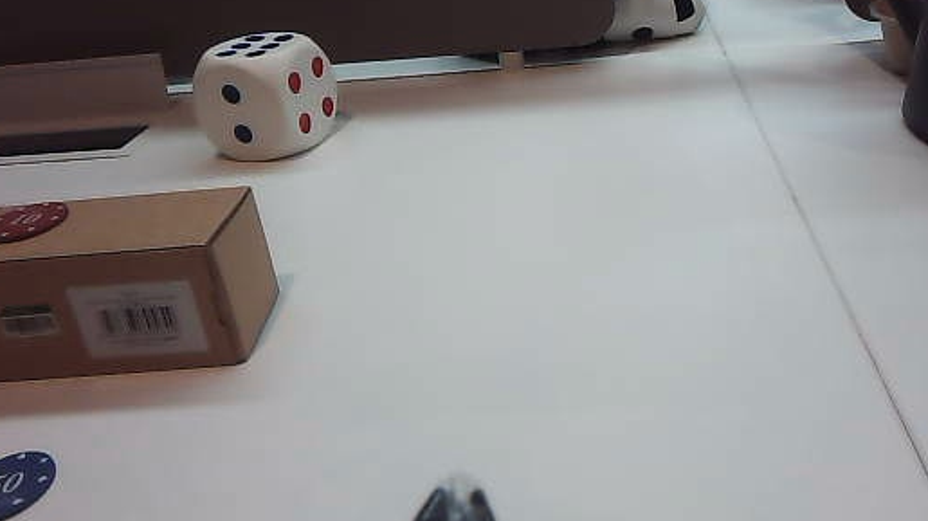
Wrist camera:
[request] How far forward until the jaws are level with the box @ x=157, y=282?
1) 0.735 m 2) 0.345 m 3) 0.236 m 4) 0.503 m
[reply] 3
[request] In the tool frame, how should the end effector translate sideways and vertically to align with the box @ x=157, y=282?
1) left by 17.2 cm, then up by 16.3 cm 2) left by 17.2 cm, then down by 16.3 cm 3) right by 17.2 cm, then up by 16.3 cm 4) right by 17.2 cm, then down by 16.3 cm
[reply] 2
